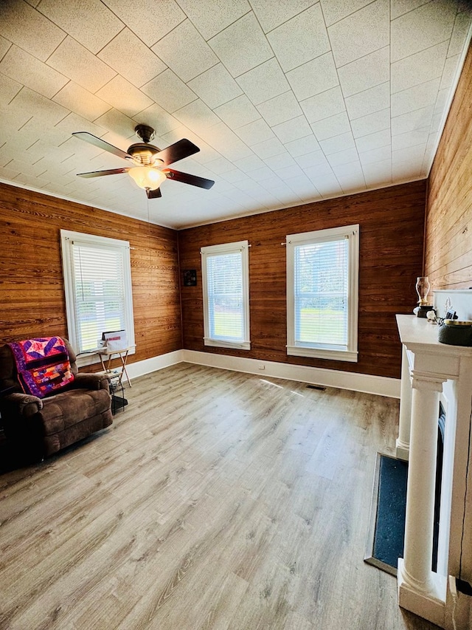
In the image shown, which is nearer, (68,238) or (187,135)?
(187,135)

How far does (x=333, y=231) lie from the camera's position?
3.86 m

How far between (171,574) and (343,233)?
4003 millimetres

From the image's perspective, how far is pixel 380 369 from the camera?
371 cm

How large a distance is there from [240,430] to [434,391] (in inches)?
83.5

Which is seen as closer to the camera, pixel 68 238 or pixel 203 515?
pixel 203 515

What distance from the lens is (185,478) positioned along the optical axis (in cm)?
214

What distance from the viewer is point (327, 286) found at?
399 cm

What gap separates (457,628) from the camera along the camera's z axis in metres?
1.14

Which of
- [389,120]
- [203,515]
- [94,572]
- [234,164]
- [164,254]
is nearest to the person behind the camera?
[94,572]

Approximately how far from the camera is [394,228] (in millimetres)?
3492

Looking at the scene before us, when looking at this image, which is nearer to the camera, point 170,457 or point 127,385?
point 170,457

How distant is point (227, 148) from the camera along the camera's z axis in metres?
2.51

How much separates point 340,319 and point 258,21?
338cm

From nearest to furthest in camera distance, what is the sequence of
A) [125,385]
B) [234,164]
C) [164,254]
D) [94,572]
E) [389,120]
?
[94,572] → [389,120] → [234,164] → [125,385] → [164,254]

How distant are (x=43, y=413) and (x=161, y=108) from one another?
2749mm

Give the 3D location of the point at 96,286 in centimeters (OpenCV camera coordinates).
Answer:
(-219, -44, 409)

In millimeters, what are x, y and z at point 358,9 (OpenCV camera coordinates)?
(606, -1517, 1293)

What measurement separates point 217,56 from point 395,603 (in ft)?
10.1

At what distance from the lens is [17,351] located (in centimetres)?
285

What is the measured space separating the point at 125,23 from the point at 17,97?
105 centimetres

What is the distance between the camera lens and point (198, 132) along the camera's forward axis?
7.38 feet

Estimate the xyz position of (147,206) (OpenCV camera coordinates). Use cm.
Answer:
(-141, -172, 412)
